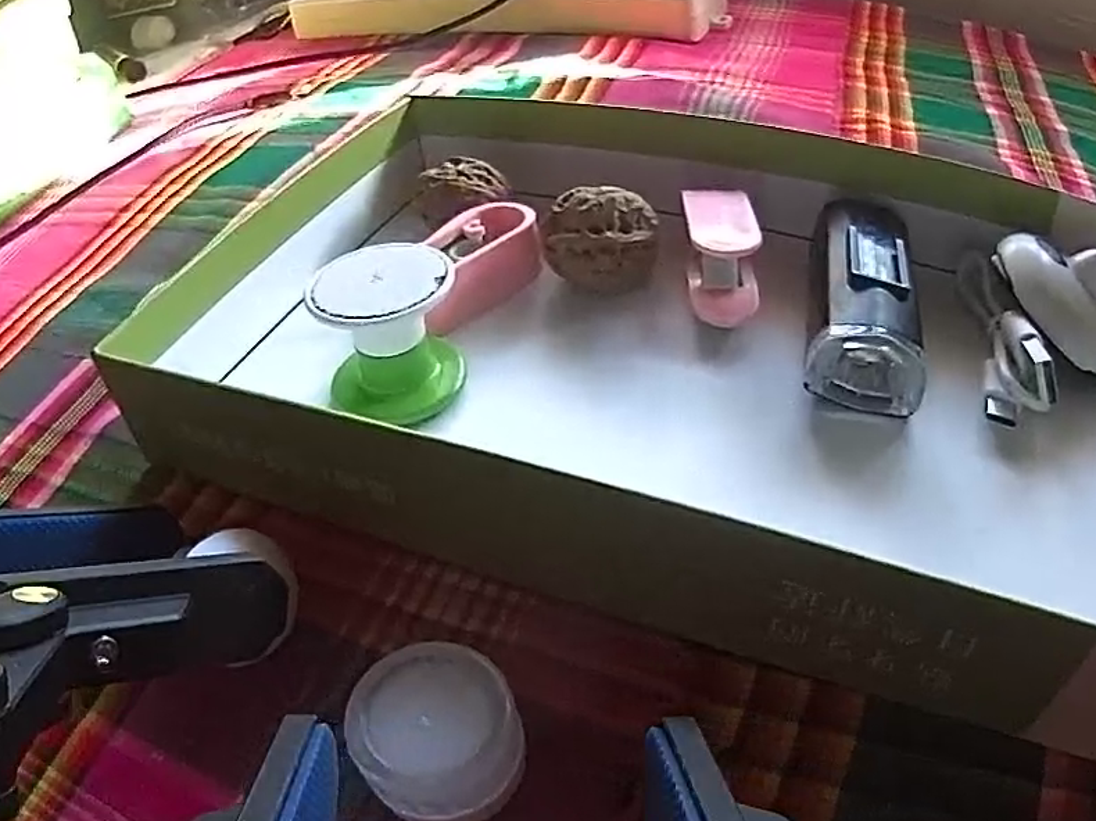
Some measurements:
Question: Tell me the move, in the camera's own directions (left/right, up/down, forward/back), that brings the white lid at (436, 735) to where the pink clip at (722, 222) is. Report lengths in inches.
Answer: 2.6 inches to the right, 4.2 inches up and 2.7 inches forward

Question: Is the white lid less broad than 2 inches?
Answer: Yes

